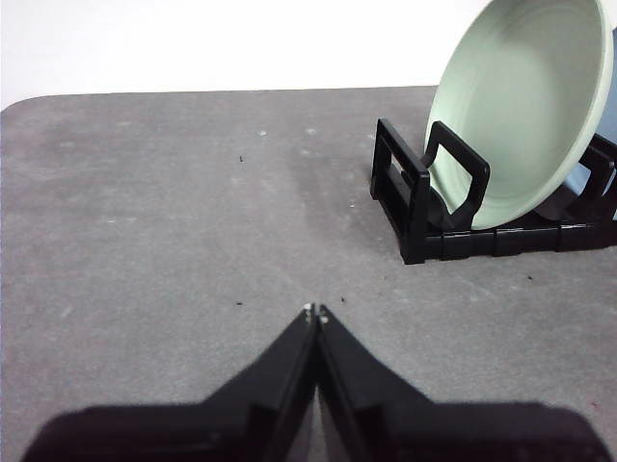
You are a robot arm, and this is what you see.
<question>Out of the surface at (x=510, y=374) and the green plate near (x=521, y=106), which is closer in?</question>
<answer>The surface at (x=510, y=374)</answer>
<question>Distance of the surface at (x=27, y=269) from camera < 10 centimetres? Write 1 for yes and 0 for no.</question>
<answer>0</answer>
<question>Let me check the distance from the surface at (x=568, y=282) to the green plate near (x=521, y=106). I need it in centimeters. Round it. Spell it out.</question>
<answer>Fourteen centimetres</answer>
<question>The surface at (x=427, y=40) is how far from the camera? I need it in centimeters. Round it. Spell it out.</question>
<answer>Seventy-five centimetres</answer>
